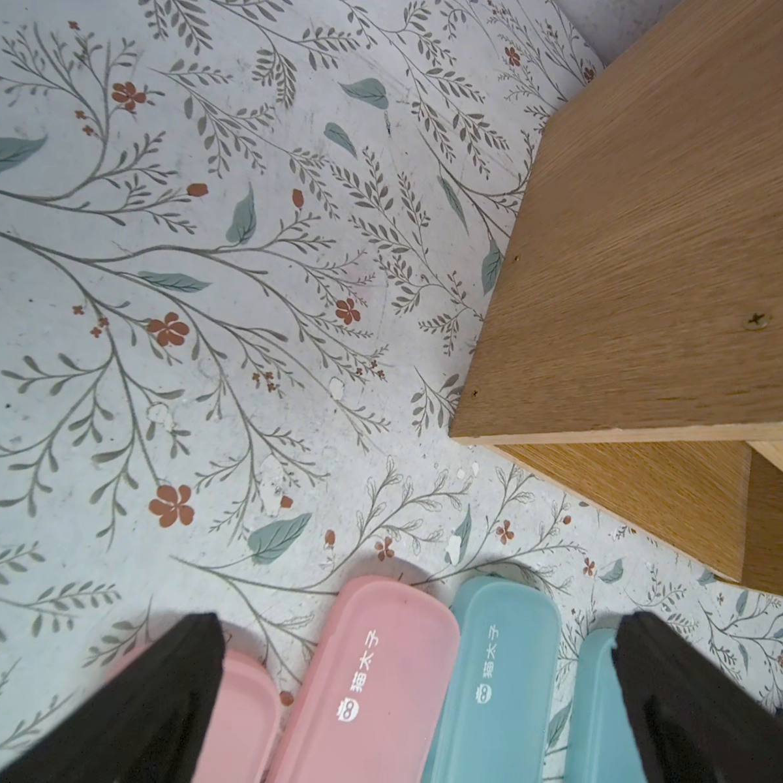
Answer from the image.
lateral move to align with the teal case at x=493, y=719	3.4 centimetres to the right
the pink case at x=359, y=735 horizontal side vs hand	left
the teal case at x=493, y=719 distance along gripper axis	7.6 centimetres
